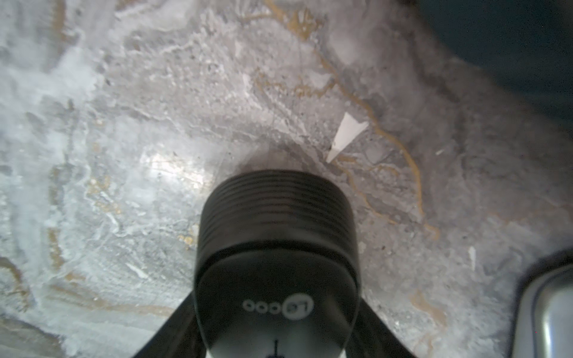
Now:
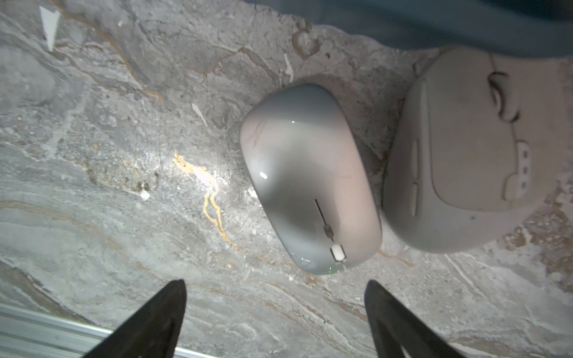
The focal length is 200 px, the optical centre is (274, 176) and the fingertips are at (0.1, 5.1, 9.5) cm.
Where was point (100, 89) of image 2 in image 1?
[367, 213]
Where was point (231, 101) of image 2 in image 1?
[518, 251]
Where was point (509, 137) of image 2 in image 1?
out of view
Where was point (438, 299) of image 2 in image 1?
out of view
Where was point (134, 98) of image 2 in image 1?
[404, 230]
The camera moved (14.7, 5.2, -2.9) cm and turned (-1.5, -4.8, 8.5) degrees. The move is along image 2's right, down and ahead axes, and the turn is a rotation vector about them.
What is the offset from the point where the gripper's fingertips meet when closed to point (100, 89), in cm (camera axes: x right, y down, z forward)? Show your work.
Match in image 1: (367, 213)
Lens distortion: small
Without the rotation = (367, 213) rotated by (1.5, 4.8, -8.5) degrees = (392, 193)
Disparity in x = 392 - 100 = 292 px
Pixels from centre = 392 - 274 = 118 px
Depth = (focal length * move right - pixels from centre * move ahead) / disparity = (200 * 14.7 - 118 * (-2.9)) / 292 = (2940 - (-342.2)) / 292 = 3282.2 / 292 = 11.2 cm
Right of the camera ~ -9.7 cm
Down from the camera ~ -4.5 cm
From the fingertips = (right, down, depth) - fingertips = (-9.7, -4.5, 11.2) - (0.1, 5.1, 9.5) = (-9.8, -9.6, 1.7) cm
Would closing now pinch that exact spot? no
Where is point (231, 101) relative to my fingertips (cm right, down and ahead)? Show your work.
Match in image 1: (518, 251)
Lens distortion: small
Without the rotation = (518, 251) rotated by (1.5, 4.8, -8.5) degrees = (572, 212)
Disparity in x = 572 - 231 = 341 px
Pixels from centre = 572 - 274 = 298 px
Depth = (focal length * move right - pixels from centre * move ahead) / disparity = (200 * 14.7 - 298 * (-2.9)) / 341 = (2940 - (-864.2)) / 341 = 3804.2 / 341 = 11.2 cm
Right of the camera ~ -2.4 cm
Down from the camera ~ -3.9 cm
From the fingertips = (right, down, depth) - fingertips = (-2.4, -3.9, 11.2) - (0.1, 5.1, 9.5) = (-2.5, -9.0, 1.7) cm
Would closing now pinch that exact spot? no
